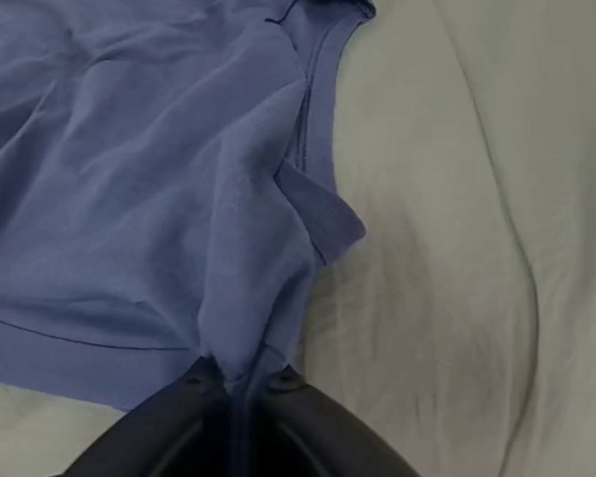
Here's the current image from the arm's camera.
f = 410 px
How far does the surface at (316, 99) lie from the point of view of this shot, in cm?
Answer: about 21.0 cm
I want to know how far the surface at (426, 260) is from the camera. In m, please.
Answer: about 0.165 m
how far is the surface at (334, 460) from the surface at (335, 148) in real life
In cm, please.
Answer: about 15.3 cm
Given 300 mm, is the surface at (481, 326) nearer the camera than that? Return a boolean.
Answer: true
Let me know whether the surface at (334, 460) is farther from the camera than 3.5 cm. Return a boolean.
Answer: true
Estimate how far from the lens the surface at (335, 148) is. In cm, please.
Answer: about 19.7 cm
